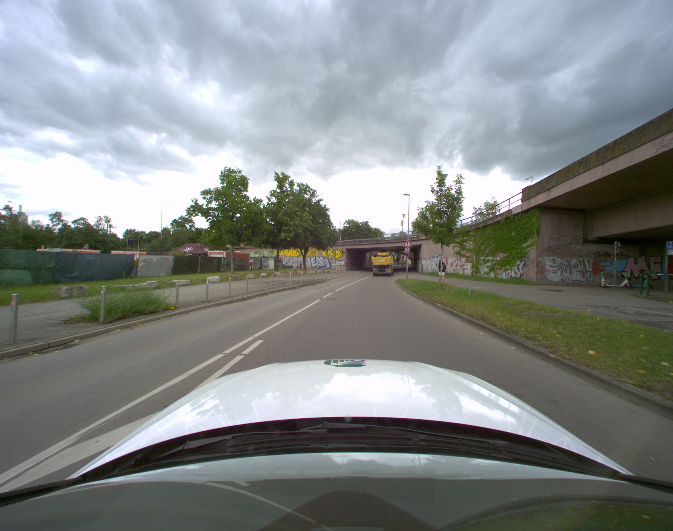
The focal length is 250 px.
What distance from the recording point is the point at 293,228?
2859 centimetres

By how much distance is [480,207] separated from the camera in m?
71.3

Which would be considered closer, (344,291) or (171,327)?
(171,327)

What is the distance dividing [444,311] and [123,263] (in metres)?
21.1

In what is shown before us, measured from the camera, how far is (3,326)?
5.83 m

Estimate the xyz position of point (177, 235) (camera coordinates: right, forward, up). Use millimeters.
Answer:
(-36953, 56978, 6366)

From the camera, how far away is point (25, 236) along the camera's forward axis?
63.5 meters

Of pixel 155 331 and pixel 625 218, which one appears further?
pixel 625 218

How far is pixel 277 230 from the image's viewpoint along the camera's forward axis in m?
29.8

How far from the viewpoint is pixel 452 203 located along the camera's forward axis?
14.1 m

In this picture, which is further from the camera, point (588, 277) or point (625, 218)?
point (588, 277)

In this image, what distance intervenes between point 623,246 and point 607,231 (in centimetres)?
221

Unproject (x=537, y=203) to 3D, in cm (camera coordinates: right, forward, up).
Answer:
(1379, 1766, 420)

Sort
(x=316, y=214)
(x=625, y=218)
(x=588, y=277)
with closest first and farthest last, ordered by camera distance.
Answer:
(x=625, y=218) → (x=588, y=277) → (x=316, y=214)

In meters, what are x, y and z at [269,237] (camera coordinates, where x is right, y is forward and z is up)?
(-8.47, 29.89, 3.12)

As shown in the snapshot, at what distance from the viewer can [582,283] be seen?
58.6 ft

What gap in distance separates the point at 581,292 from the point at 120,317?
19.4m

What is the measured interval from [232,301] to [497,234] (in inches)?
930

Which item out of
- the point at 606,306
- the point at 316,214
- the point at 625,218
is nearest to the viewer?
the point at 606,306

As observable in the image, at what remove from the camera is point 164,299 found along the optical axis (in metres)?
8.00

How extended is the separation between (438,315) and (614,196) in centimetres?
1672

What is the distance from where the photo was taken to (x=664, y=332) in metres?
4.65

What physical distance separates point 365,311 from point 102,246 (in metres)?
78.3
